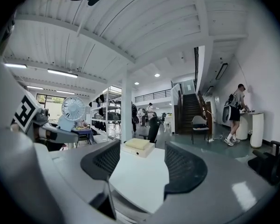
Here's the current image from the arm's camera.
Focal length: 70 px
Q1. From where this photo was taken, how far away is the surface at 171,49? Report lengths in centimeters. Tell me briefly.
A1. The surface at 171,49 sits about 114cm away.

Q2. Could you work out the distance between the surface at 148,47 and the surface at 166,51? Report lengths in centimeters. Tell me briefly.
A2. Looks like 50cm.

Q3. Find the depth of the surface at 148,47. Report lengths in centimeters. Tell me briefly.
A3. It's about 138cm away.

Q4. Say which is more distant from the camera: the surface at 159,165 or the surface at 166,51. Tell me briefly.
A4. That would be the surface at 166,51.

